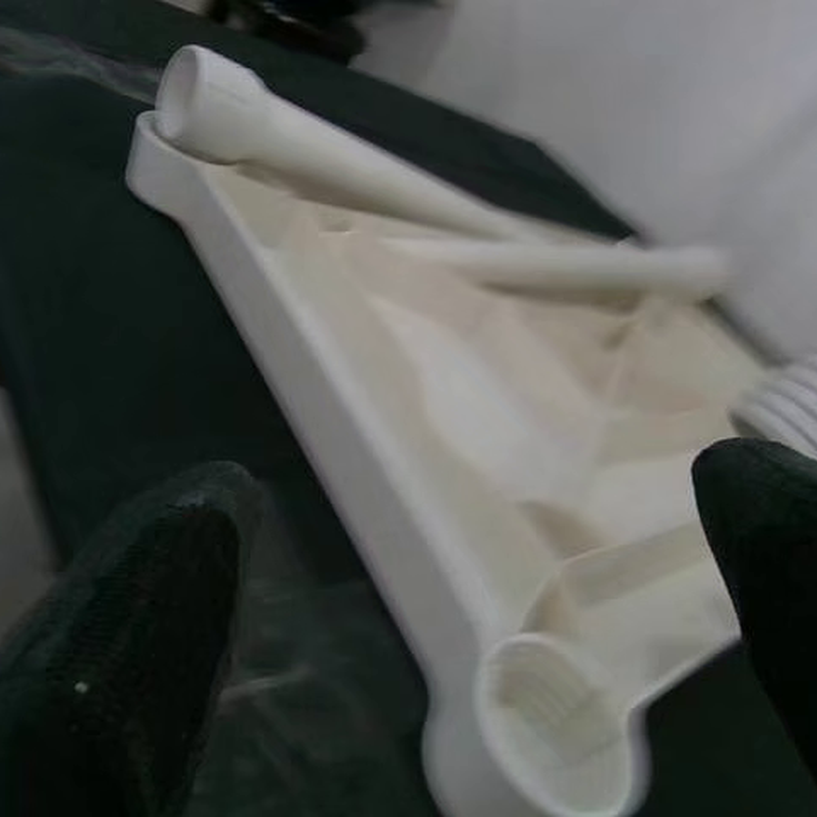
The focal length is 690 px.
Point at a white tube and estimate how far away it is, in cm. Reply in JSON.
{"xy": [220, 114], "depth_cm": 32.8}
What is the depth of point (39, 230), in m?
0.303
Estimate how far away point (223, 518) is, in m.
0.085
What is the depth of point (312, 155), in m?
0.367
